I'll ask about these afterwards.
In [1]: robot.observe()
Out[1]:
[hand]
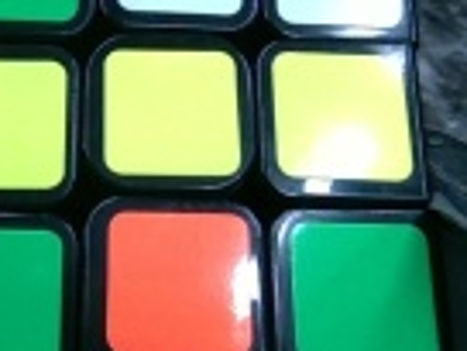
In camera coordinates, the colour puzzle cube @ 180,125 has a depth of 3.4 inches.
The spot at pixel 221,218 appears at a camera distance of 3.4 inches.
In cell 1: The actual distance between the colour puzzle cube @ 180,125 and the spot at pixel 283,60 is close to 0.6 inches.
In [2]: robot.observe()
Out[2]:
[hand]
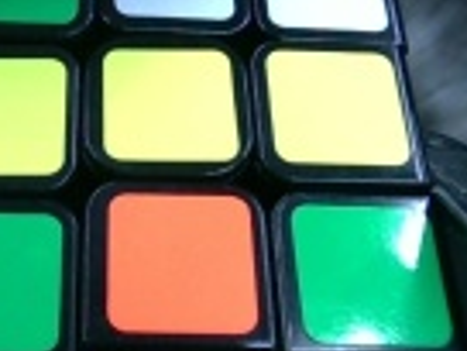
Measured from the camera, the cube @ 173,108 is 3.5 inches away.
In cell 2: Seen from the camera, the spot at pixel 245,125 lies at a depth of 3.5 inches.
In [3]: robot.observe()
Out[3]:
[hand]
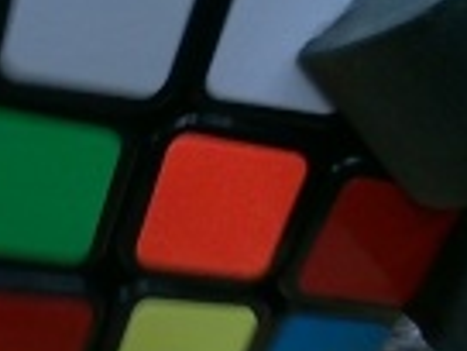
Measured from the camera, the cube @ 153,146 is 3.5 inches away.
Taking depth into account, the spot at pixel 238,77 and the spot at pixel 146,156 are 0.6 inches apart.
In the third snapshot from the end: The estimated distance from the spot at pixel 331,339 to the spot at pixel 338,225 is 0.5 inches.
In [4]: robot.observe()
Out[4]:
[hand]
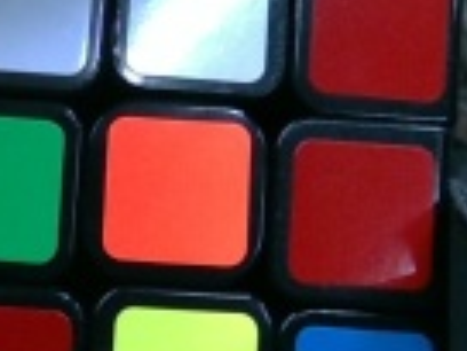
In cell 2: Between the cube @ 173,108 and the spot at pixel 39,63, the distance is 0.7 inches.
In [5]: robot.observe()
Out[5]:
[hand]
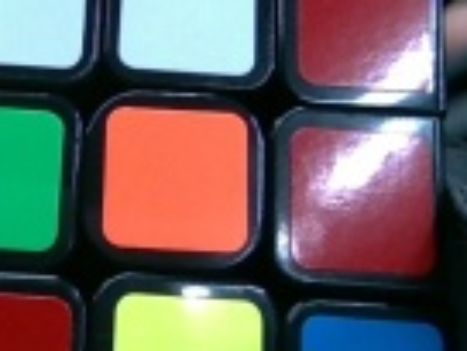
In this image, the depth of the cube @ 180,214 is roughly 3.3 inches.
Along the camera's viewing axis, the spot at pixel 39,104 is 3.3 inches out.
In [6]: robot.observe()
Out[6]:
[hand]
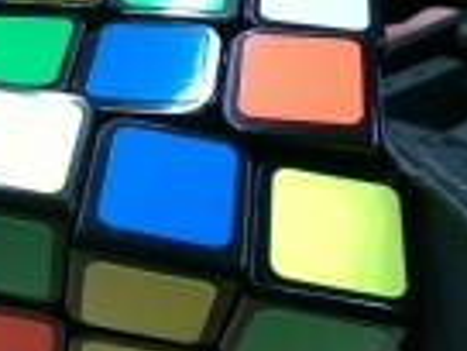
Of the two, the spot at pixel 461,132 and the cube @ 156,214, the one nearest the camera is the cube @ 156,214.
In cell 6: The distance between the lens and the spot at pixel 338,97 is 3.9 inches.
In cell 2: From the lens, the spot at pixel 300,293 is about 3.3 inches away.
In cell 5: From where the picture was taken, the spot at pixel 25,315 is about 3.1 inches away.
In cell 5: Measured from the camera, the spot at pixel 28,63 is 3.3 inches away.
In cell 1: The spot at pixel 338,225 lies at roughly 3.5 inches from the camera.
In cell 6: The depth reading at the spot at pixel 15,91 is 3.6 inches.
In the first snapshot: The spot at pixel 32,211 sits 3.2 inches from the camera.
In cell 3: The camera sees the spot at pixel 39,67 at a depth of 3.1 inches.
